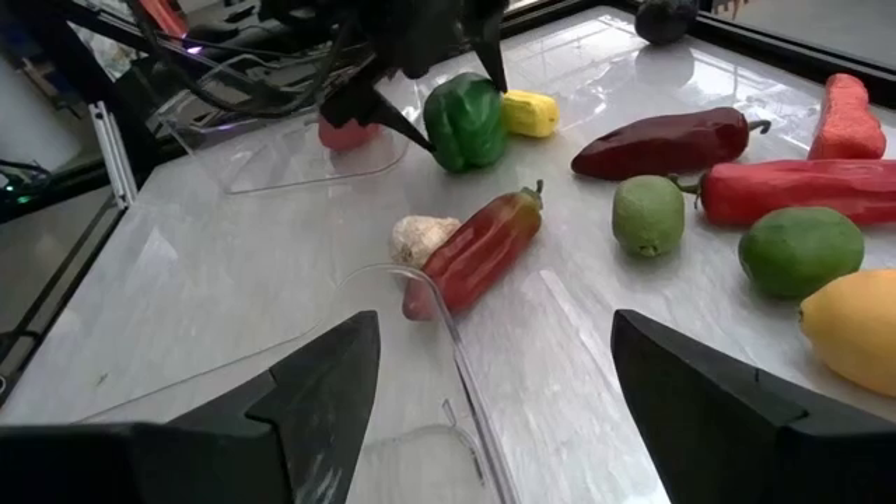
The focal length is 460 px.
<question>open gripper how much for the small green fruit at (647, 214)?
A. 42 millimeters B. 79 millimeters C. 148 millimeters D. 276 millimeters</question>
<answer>A. 42 millimeters</answer>
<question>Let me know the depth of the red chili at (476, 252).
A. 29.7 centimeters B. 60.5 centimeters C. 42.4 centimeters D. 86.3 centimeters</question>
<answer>A. 29.7 centimeters</answer>
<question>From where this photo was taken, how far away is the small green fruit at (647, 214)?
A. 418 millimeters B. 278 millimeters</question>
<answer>B. 278 millimeters</answer>
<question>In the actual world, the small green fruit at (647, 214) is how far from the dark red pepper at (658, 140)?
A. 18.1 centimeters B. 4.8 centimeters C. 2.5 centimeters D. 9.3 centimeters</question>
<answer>D. 9.3 centimeters</answer>
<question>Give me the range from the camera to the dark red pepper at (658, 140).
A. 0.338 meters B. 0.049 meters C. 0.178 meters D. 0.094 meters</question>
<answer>A. 0.338 meters</answer>
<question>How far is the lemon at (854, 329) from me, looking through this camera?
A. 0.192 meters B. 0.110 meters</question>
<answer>A. 0.192 meters</answer>
